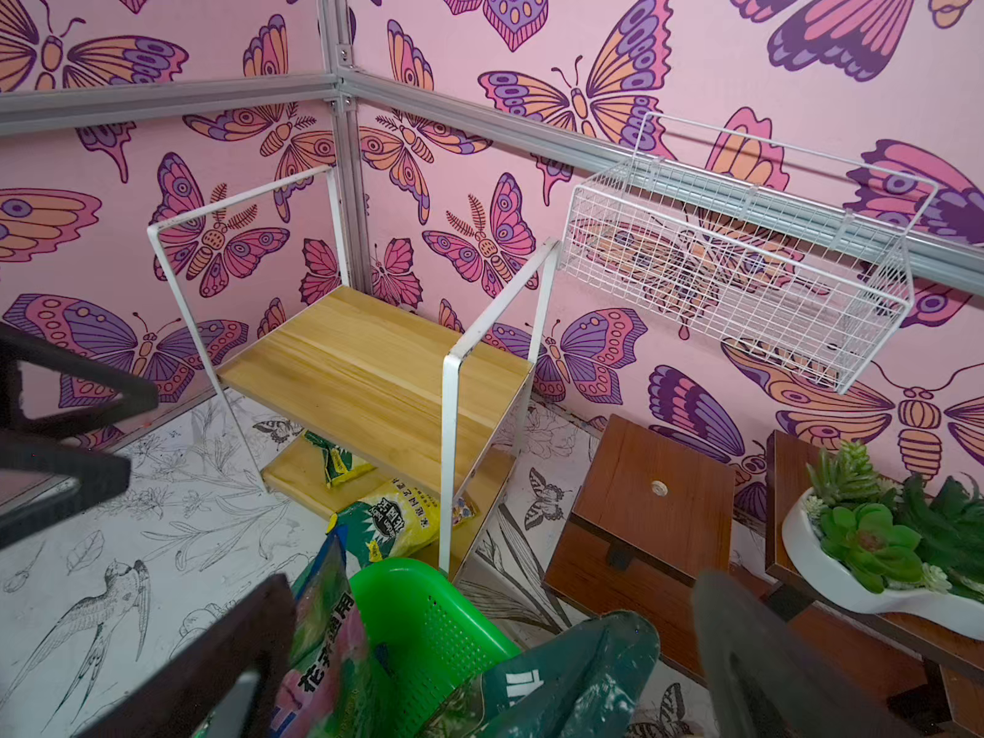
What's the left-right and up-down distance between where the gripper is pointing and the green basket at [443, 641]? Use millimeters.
57 left, then 345 down

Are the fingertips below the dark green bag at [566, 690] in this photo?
No.

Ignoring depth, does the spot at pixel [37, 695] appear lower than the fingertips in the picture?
Yes.

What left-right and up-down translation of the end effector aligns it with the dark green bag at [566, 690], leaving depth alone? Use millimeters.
32 right, then 129 down

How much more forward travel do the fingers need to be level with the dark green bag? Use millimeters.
48

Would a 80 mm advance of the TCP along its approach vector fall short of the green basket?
Yes.

